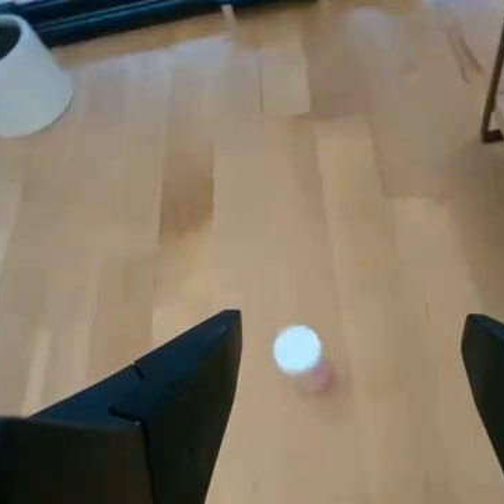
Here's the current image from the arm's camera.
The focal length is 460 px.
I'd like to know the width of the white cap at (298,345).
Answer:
0.026 m
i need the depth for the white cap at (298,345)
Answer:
0.249 m
